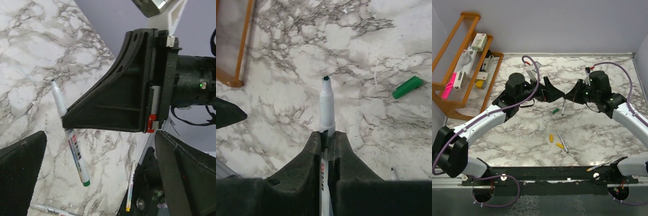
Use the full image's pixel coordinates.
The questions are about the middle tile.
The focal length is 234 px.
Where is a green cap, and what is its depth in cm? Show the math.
Pixel: (407, 87)
Edges: (392, 94), (421, 79)
Span in the image = sqrt((421 - 392)**2 + (94 - 79)**2) = 33 px
Physical span ~ 4.3 cm
Distance from the camera = focal length * physical span / span in the image = 234 * 4.3 / 33 = 30.5 cm
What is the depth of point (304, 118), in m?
0.435
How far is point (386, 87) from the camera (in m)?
0.328
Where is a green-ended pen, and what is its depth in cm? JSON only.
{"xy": [327, 108], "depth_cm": 13.2}
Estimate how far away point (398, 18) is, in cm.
31.1
